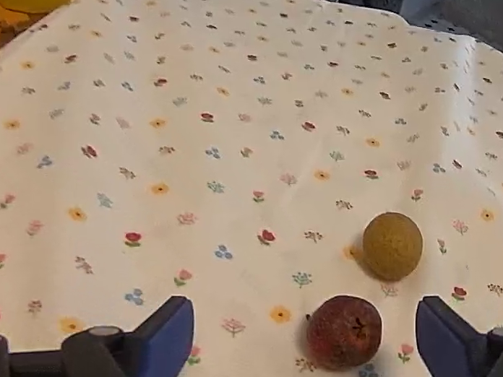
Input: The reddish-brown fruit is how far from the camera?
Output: Approx. 173 mm
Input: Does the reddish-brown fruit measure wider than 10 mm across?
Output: Yep
